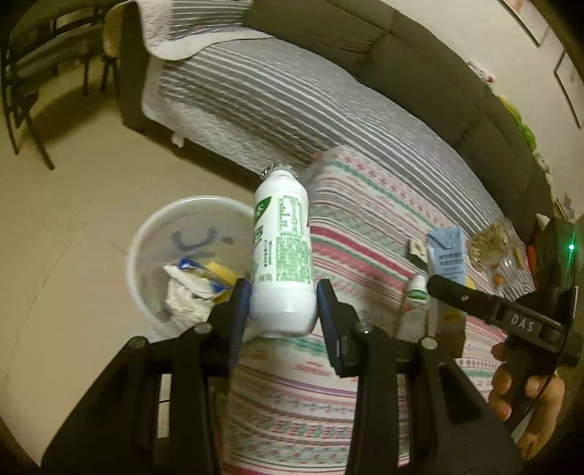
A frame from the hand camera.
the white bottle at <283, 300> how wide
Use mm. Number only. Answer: 33
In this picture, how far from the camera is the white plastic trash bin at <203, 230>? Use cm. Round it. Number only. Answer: 32
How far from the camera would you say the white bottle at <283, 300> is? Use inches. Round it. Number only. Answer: 4
